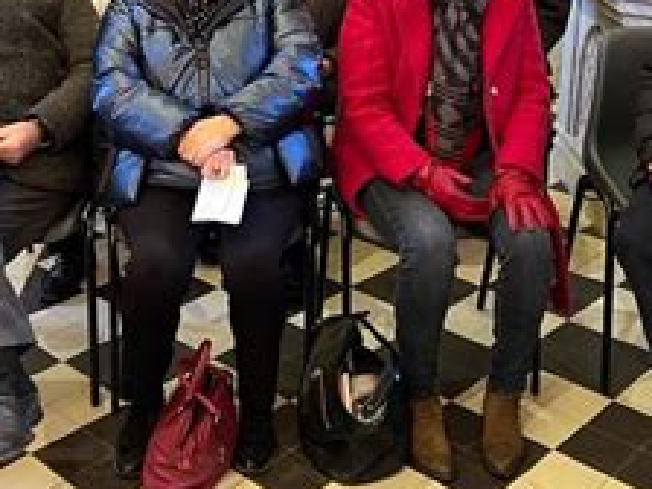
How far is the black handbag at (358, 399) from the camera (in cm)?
240.6
